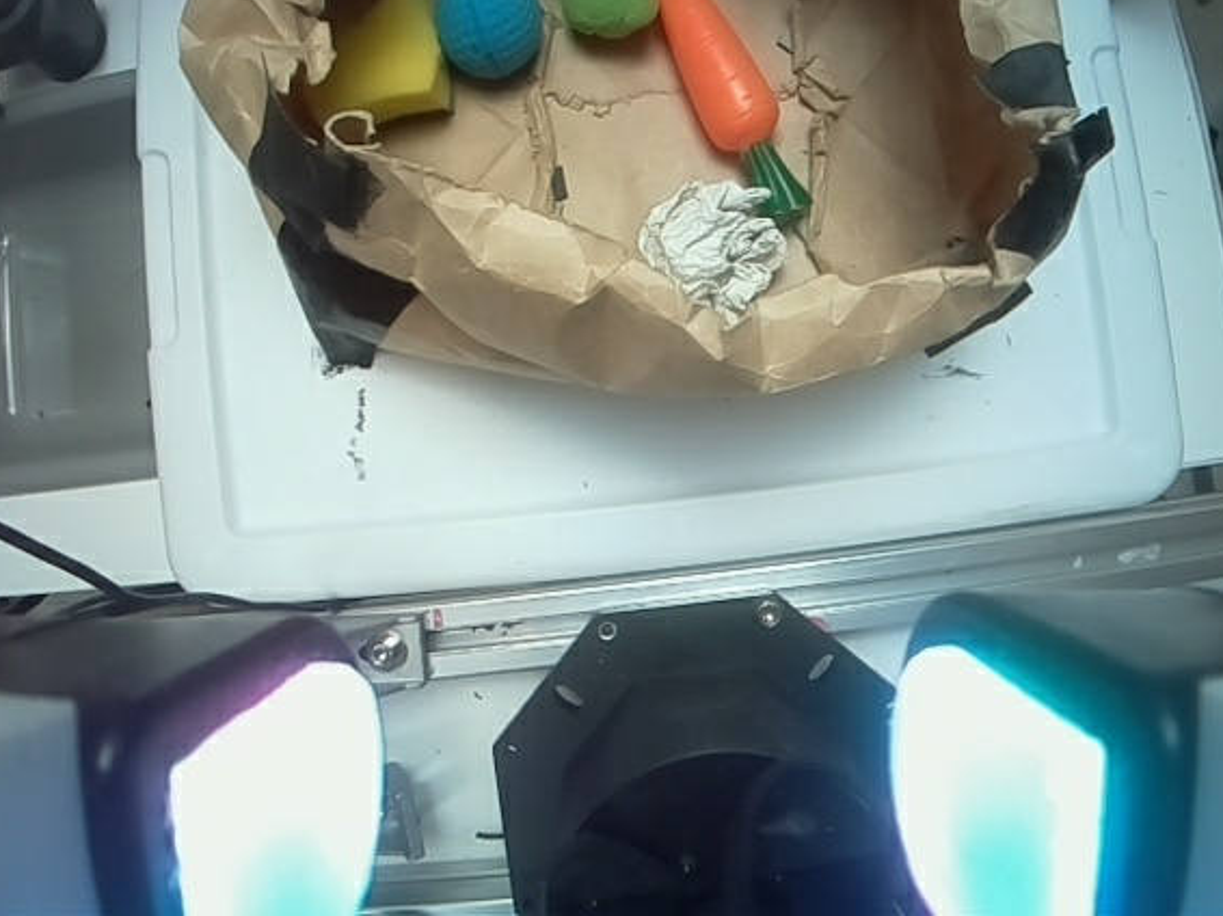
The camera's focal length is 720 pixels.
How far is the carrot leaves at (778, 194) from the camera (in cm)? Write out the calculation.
True size ≈ 3.4 cm
Edge pixels: (747, 151), (799, 223)
Size in the image = √((799 - 747)² + (223 - 151)²) = 89 px
Distance from the camera = focal length × true size / size in the image = 720 × 3.4 / 89 = 27.5 cm
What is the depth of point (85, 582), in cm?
28.4
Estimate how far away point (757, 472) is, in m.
0.276
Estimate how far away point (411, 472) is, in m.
0.278
